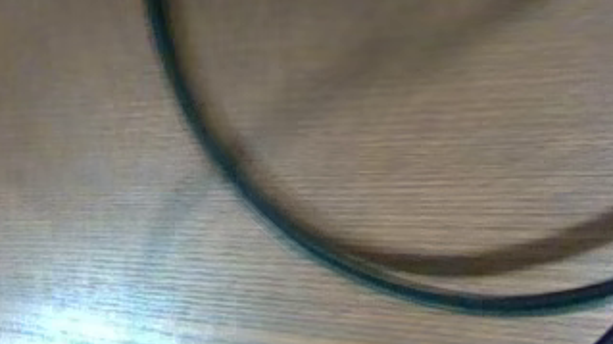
Q1. Compute the depth of the surface at (168, 125) in camera coordinates. [millimeters]
A1. 191

Q2. Which object, the surface at (539, 331) or the surface at (183, 270), has more distance to the camera?
A2. surface at (183, 270)

Q3. Checking: how far is the surface at (398, 41) from my camera right now (millimeters)?
A3. 159

Q4. how far between the surface at (168, 125) and the surface at (183, 270)
[millimeters]
A4. 49

Q5. Given the surface at (452, 173) and the surface at (152, 102), return the one closer to the camera.
A5. surface at (452, 173)

Q6. Could you estimate how far the surface at (304, 150) is from the camera (millimeters)?
A6. 177

Q7. The surface at (152, 102) from the surface at (539, 331), distance (millimeters)?
A7. 129

Q8. Report the point-to-point distance between the surface at (452, 173) and the surface at (304, 150). [millimeters]
A8. 41

